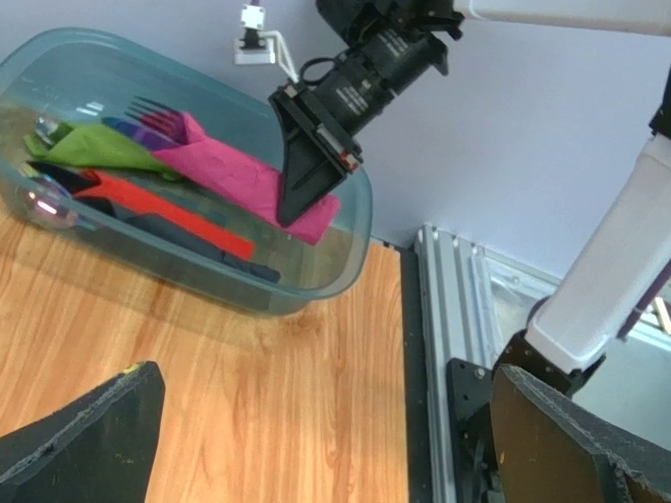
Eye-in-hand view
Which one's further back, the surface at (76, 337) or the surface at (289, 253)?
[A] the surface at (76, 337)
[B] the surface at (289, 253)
B
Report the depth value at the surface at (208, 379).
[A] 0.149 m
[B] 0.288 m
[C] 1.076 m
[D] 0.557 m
D
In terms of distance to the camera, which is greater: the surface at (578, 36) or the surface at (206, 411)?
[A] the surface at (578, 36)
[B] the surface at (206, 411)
A
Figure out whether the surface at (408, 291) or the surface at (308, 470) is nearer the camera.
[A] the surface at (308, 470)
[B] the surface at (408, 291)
A
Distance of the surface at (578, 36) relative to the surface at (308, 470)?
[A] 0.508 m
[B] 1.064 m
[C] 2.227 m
A
